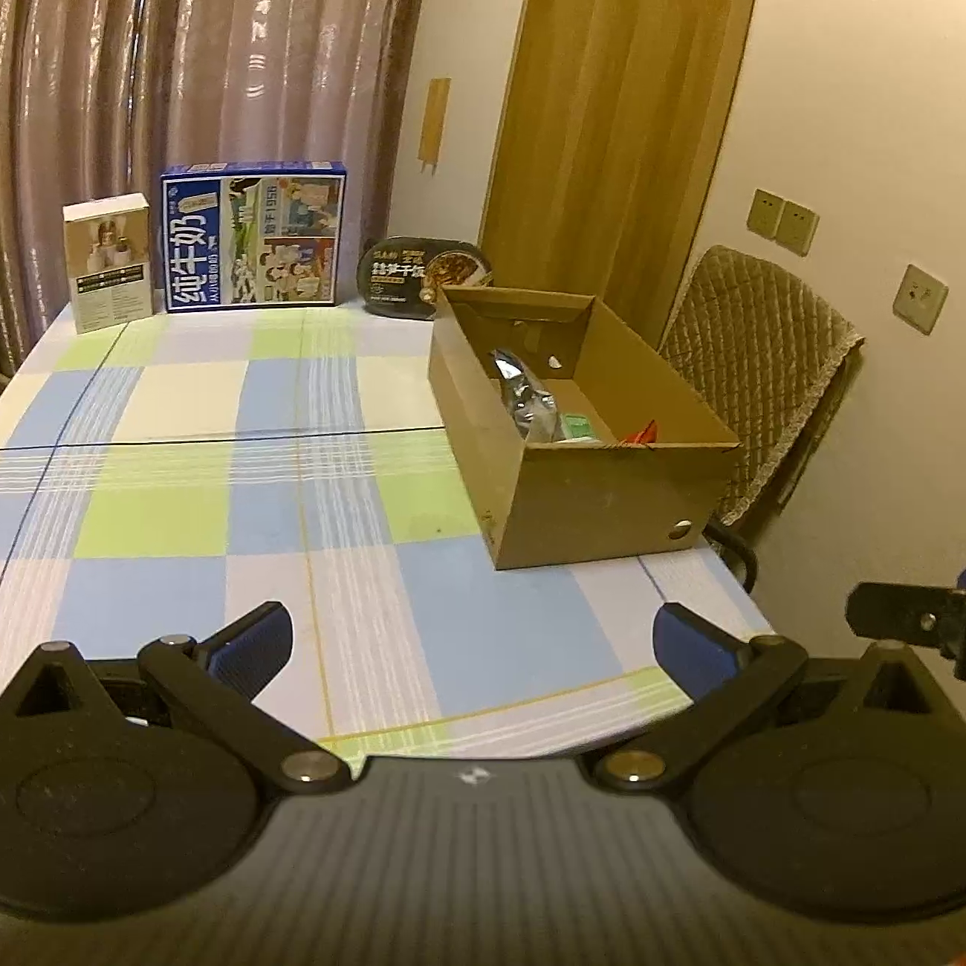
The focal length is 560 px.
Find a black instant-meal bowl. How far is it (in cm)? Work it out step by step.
Location: (422, 275)
Endpoints: (357, 274), (486, 283)
Size in the image = √((486 - 357)² + (283 - 274)²) = 129 px
Actual size ≈ 20.2 cm
Depth = focal length · actual size / size in the image = 560 · 20.2 / 129 = 87.7 cm
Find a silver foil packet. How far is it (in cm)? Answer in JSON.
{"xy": [530, 394], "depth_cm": 54.7}
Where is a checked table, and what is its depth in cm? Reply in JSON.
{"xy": [188, 461], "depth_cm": 51.4}
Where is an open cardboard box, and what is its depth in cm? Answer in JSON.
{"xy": [604, 490], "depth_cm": 43.7}
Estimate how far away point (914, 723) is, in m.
0.054
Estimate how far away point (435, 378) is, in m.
0.667
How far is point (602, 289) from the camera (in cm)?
112.2
